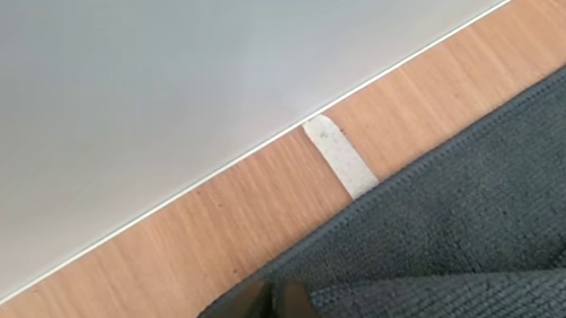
the white tape strip - width	1.1 cm.
the white tape strip depth value	15.6 cm.
length of the white tape strip	3.2 cm.
